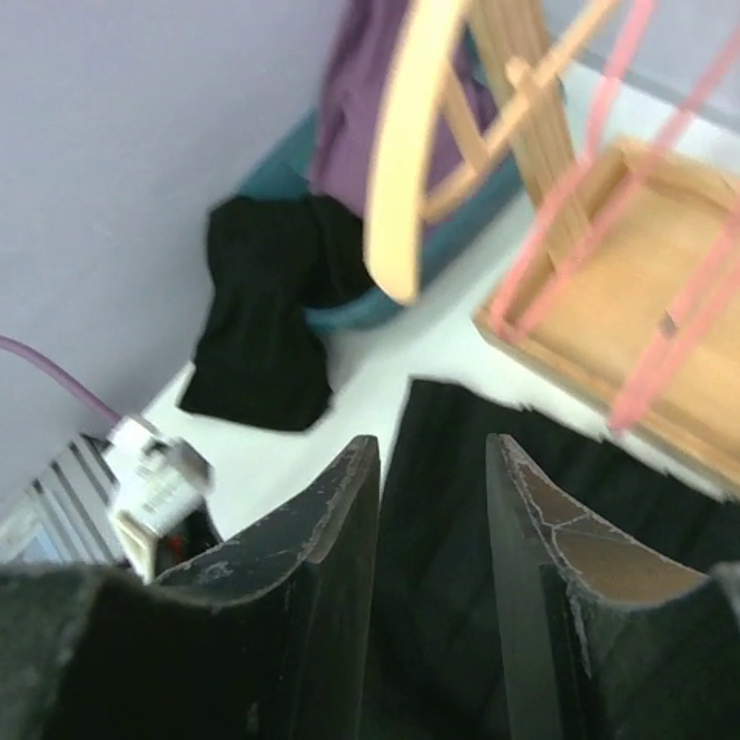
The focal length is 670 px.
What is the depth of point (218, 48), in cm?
63.3
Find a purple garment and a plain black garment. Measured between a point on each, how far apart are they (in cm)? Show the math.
Purple garment: at (361, 39), depth ≈ 70.5 cm
Plain black garment: at (284, 245), depth ≈ 67.0 cm
Offset in the image plane ≈ 23.8 cm
Depth offset = 70.5 - 67.0 = 3.5 cm
Distance = √(offset in the image plane² + depth offset²) = √(23.8² + 3.5²) = 24.1 cm
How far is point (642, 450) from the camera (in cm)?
57.1
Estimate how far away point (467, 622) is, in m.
0.550
